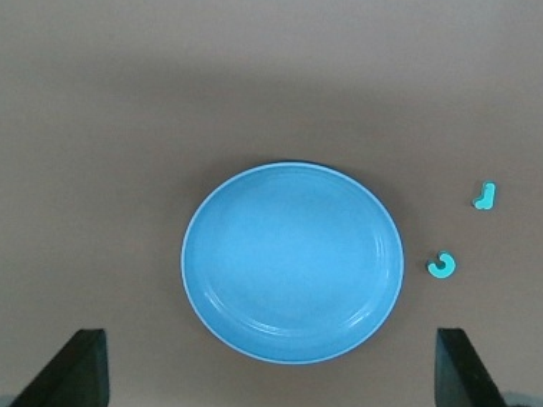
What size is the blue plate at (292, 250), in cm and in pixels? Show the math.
Physical span ≈ 19.7 cm
Edge pixels: (182, 262), (403, 262)
Apparent span = 403 - 182 = 221 px
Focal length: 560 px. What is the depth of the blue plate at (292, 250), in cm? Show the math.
Distance from the camera = focal length * physical span / apparent span = 560 * 19.7 / 221 = 49.9 cm
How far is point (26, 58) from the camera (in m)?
0.474
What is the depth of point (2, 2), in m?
0.463
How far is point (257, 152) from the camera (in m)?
0.494
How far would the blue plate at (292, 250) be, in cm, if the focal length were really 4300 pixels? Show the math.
Distance from the camera = focal length * physical span / apparent span = 4300 * 19.7 / 221 = 383.3 cm
